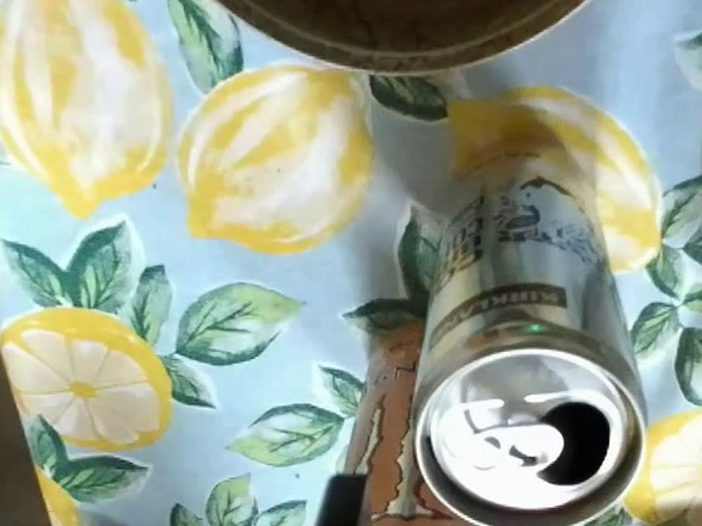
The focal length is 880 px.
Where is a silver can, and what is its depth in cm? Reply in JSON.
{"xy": [527, 403], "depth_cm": 19.9}
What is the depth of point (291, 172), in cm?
33.1
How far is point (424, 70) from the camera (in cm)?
25.3
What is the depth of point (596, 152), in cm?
32.1
